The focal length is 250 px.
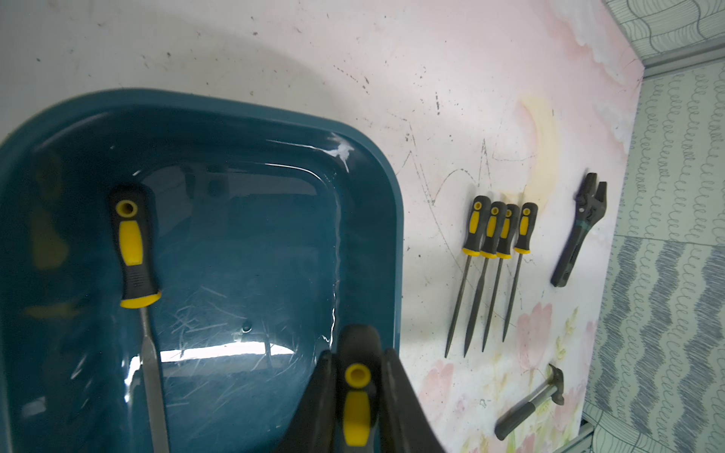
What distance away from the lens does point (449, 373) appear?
0.30 meters

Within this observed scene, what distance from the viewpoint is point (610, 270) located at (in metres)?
0.57

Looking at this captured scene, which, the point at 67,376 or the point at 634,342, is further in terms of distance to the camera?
the point at 634,342

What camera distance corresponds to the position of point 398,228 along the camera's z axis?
155 mm

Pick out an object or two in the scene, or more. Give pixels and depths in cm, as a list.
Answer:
- box (396, 219): 15.4 cm

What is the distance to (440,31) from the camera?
0.793 ft

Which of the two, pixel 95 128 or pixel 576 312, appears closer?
pixel 95 128

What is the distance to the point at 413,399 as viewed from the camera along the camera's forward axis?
0.07m

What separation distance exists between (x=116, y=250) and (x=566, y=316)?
593 millimetres

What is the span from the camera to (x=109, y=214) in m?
0.13

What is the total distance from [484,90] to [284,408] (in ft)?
1.13

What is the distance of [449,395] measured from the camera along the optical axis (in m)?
0.30

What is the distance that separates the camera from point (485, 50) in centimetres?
27.5

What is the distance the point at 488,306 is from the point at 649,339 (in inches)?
18.56

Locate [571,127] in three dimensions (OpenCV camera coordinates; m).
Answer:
(0.326, -0.132, 0.387)

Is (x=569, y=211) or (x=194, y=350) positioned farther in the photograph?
(x=569, y=211)

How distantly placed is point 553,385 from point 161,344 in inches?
21.49

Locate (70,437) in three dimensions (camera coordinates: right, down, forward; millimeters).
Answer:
(-126, 89, 111)
